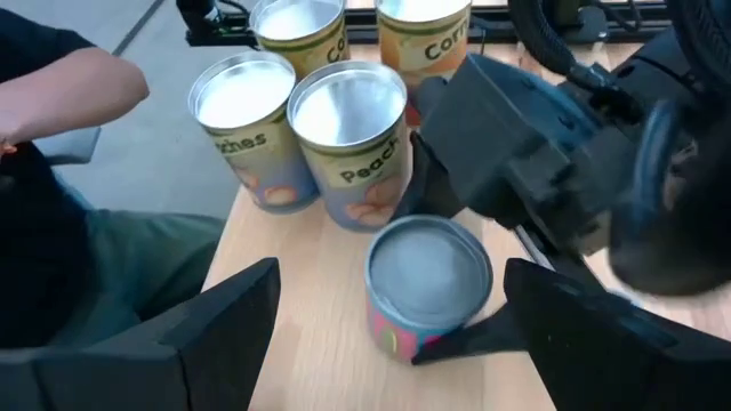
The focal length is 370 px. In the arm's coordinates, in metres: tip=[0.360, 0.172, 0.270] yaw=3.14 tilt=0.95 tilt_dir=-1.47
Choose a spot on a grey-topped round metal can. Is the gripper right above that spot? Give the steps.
Grey-topped round metal can: at (242, 89)
Where the gripper would land: (412, 356)
Error right in the image ~ -0.093 m
Error up in the image ~ 0.145 m
Image right, in the arm's axes = (cos(yaw), sin(yaw)) = (cos(3.14), sin(3.14)) = (-1.000, 0.002)
Image up, in the arm's axes = (-sin(yaw), cos(yaw)) = (-0.002, -1.000)
Move = error right * image right + error up * image up = -0.093 * (-1.000, 0.002) + 0.145 * (-0.002, -1.000) = (0.093, -0.145) m
Goal = tip + move = (0.360, 0.172) + (0.093, -0.145) = (0.453, 0.027) m
Distance to move = sqrt(0.093**2 + (-0.145)**2) = 0.172 m
Lined up (within 0.02 m)? 0.172 >= 0.02, so no
